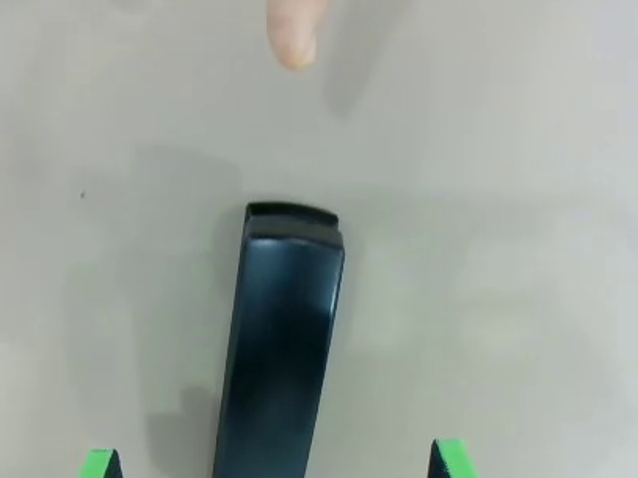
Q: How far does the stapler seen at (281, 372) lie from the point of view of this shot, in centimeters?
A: 15.6 cm
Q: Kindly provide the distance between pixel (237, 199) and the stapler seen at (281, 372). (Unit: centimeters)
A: 7.1 cm
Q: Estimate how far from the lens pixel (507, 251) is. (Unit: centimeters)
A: 21.2 cm
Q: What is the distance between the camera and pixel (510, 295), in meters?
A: 0.213 m
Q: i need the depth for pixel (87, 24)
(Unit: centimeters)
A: 19.3 cm
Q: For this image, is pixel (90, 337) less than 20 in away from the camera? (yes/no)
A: yes
